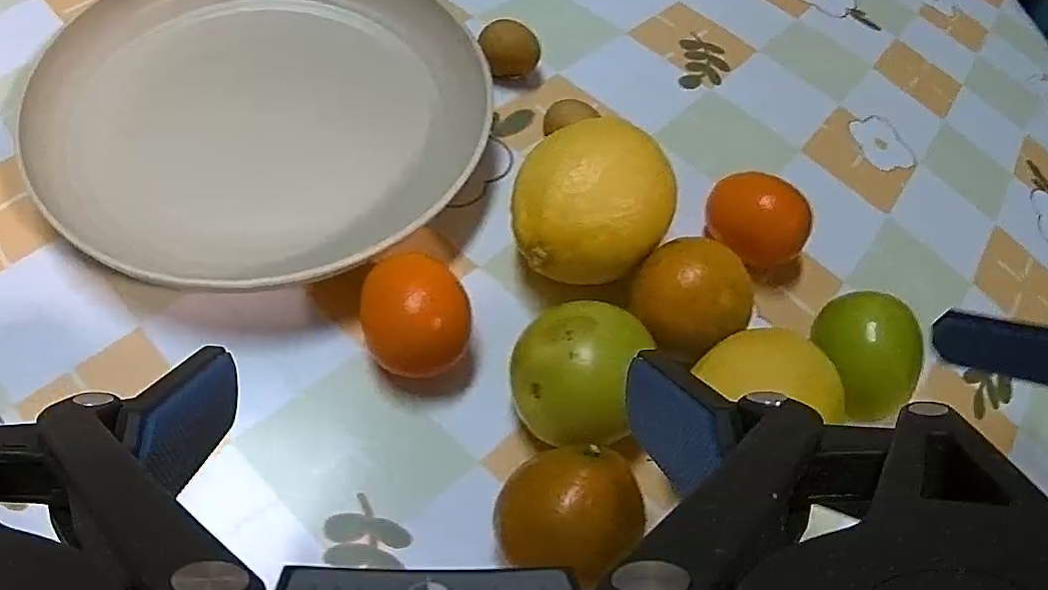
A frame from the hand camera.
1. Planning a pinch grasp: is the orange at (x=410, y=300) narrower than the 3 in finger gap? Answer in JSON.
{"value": true}
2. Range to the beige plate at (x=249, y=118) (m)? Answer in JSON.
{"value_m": 0.308}
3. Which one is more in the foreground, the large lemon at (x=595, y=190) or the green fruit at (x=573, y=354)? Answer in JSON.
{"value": "green fruit"}
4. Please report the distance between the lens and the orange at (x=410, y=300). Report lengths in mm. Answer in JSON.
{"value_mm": 230}
